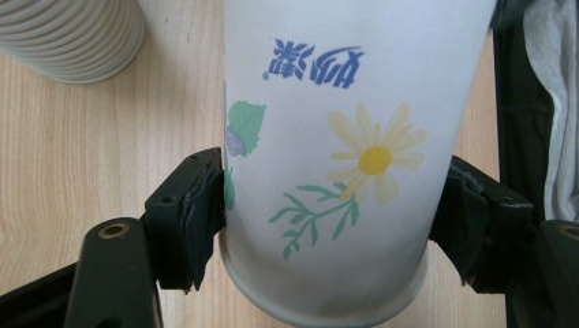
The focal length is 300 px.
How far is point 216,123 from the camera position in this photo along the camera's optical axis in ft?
0.599

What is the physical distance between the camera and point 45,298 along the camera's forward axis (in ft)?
0.200

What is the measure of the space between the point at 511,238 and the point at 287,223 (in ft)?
0.178

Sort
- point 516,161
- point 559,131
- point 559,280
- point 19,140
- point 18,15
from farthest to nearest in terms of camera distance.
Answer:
1. point 516,161
2. point 559,131
3. point 19,140
4. point 18,15
5. point 559,280

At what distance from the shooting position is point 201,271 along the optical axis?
0.082 m

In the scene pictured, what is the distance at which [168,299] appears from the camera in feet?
0.564

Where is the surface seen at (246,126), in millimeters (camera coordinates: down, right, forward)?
(-9, -10, 68)

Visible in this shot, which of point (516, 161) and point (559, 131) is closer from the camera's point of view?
point (559, 131)

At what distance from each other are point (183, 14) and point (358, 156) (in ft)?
0.568

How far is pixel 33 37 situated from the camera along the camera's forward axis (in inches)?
4.97

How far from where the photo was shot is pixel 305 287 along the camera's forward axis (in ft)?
0.254

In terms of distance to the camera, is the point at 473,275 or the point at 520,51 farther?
the point at 520,51

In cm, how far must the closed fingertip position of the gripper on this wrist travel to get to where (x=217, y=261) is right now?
9.6

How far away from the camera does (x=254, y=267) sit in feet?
0.270

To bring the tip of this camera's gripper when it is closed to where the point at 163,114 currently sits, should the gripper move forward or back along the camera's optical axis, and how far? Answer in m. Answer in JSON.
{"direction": "forward", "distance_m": 0.066}

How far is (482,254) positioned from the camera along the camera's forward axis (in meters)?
0.074

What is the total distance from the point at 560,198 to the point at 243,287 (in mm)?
223

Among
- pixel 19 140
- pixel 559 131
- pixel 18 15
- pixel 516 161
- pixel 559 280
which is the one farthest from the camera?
pixel 516 161

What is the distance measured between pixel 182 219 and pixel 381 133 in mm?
49

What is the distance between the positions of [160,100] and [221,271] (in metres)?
0.110

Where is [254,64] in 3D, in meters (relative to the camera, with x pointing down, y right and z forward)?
(-0.020, -0.007, 0.061)

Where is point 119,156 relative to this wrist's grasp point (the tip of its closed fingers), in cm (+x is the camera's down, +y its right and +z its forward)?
(-1.2, -11.0, 6.2)

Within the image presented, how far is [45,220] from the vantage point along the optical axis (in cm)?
16.8

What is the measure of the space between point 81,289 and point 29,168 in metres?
0.165

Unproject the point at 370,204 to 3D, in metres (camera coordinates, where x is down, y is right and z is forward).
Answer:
(0.009, 0.019, 0.068)

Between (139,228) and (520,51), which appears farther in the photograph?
(520,51)

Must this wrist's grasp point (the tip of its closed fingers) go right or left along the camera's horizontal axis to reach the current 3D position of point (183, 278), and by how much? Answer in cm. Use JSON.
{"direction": "left", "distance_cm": 3.6}
